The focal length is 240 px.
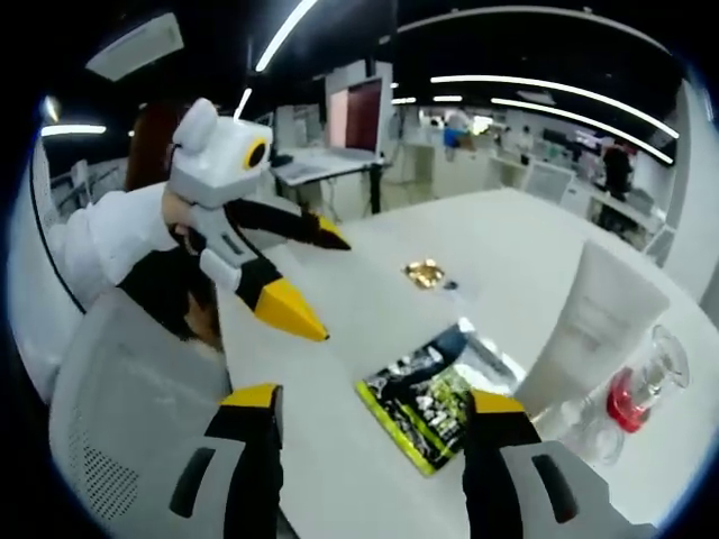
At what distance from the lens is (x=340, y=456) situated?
0.546 ft

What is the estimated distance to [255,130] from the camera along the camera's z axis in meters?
0.13

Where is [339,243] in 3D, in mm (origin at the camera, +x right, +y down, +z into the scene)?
(-37, -40, 255)

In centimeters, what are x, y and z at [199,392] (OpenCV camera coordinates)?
(-19.0, 12.3, 18.6)

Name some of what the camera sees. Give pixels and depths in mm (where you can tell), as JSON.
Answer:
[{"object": "red-collared bottle", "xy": [635, 393]}, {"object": "tube", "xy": [590, 327]}, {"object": "sachet", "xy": [431, 404], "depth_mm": 204}]

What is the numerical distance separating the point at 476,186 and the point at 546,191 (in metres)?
1.06

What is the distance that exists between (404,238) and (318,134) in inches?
172.17

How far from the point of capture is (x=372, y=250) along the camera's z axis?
1.482ft

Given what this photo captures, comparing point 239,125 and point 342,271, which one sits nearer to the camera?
point 239,125

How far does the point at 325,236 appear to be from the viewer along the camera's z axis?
24.5 centimetres

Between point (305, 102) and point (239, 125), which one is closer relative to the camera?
point (239, 125)

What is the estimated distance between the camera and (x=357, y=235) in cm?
50.9

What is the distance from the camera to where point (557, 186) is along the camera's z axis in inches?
51.47

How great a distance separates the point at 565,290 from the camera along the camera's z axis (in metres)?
0.33

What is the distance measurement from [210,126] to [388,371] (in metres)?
0.27

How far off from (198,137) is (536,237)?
673 mm

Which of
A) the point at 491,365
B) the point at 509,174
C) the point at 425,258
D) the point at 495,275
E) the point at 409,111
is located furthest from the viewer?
the point at 409,111

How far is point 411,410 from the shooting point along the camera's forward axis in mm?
201
